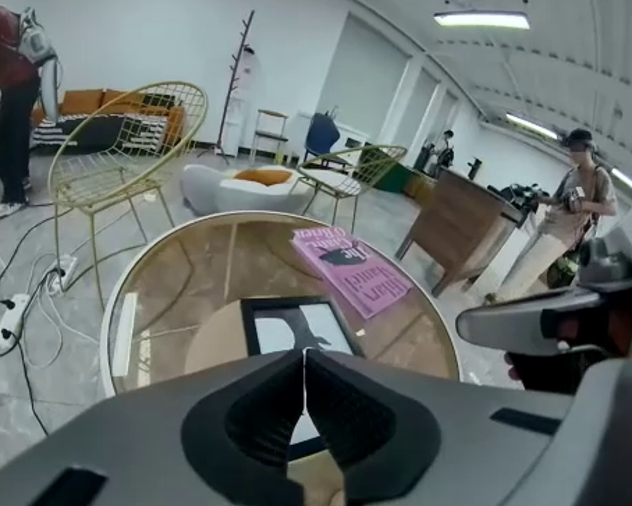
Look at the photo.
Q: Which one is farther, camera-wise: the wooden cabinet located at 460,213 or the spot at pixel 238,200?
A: wooden cabinet located at 460,213
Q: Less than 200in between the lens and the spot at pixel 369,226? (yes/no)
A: yes
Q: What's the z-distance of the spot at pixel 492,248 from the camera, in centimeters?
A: 133.6
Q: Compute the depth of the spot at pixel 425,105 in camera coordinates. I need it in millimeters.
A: 3448
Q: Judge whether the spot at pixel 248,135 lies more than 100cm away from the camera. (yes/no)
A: yes
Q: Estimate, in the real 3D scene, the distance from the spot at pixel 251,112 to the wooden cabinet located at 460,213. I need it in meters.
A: 2.742
